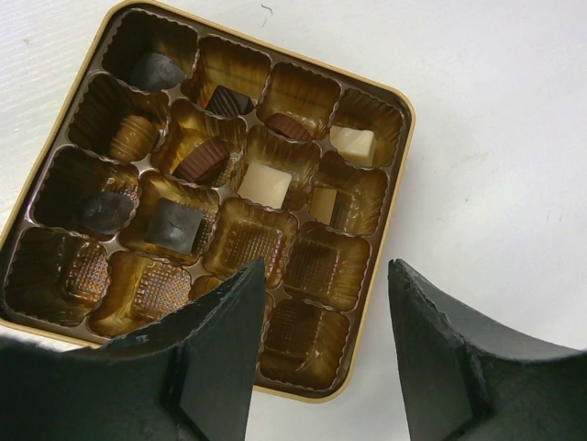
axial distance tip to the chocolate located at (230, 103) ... 0.131 m
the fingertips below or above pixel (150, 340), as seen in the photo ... above
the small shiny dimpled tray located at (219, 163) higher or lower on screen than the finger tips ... higher
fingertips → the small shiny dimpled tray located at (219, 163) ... 0.121 m
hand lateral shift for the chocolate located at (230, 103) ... left 0.060 m
